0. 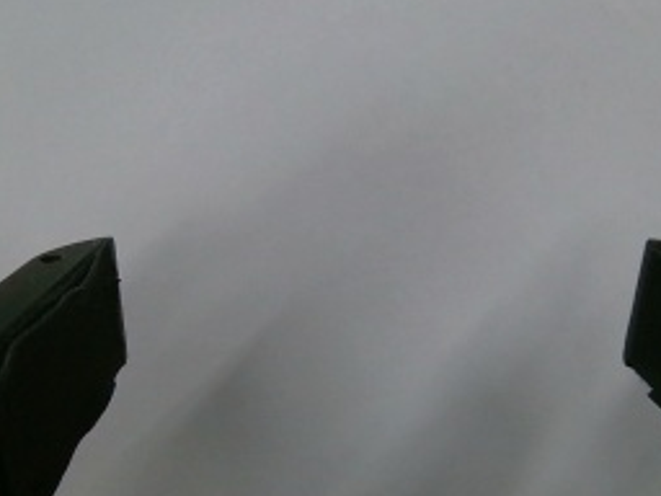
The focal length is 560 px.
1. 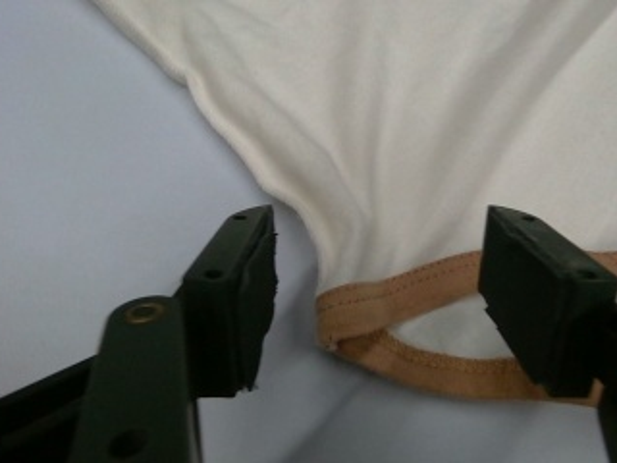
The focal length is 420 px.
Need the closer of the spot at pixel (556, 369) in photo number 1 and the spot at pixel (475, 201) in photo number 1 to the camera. the spot at pixel (556, 369) in photo number 1
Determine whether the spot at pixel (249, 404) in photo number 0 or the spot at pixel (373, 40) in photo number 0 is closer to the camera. the spot at pixel (249, 404) in photo number 0
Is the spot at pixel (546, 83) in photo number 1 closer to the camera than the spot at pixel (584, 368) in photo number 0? no
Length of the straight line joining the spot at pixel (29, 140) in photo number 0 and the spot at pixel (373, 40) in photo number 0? 3.7 inches
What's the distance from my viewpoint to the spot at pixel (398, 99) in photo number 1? 5.7 inches
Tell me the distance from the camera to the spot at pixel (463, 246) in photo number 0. 5.2 inches
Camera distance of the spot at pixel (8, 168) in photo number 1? 5.5 inches
